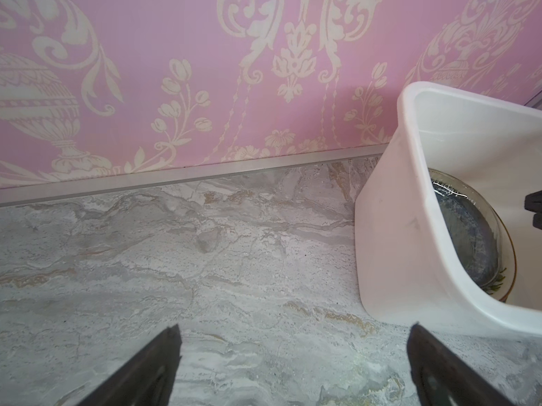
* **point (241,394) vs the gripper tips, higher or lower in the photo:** Lower
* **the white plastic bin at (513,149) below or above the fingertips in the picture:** Above
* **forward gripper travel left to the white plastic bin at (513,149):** 24.3 centimeters
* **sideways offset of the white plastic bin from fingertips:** Right 28.9 centimeters
